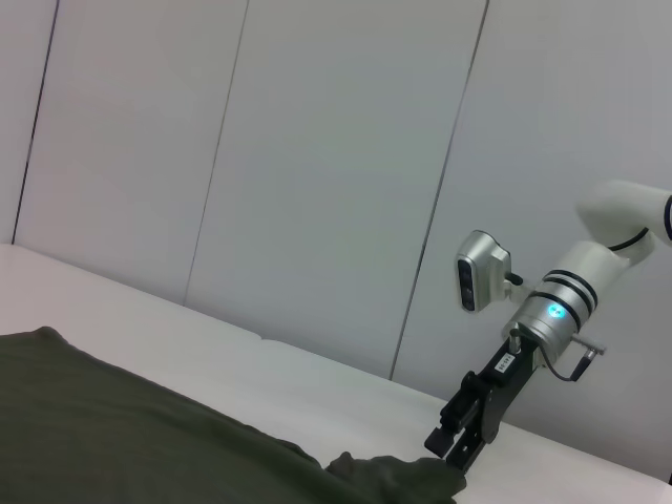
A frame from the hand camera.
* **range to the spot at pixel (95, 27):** 112.7cm
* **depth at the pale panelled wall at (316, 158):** 98.9cm
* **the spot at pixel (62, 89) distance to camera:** 115.4cm
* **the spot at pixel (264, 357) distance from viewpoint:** 88.5cm
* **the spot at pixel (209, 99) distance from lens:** 105.5cm
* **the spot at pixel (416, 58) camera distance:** 93.3cm
